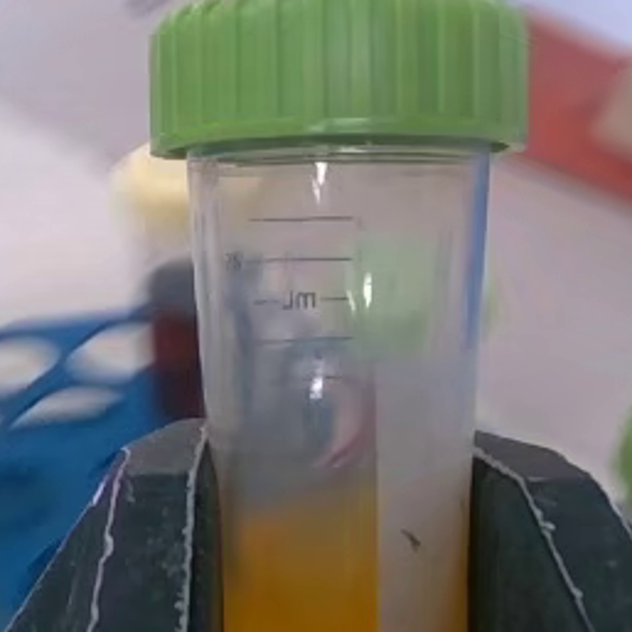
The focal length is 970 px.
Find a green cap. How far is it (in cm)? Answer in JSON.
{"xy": [338, 60], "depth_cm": 7.3}
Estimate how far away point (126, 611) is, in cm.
6.4
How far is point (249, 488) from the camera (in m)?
0.09
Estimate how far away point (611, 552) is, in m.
0.07
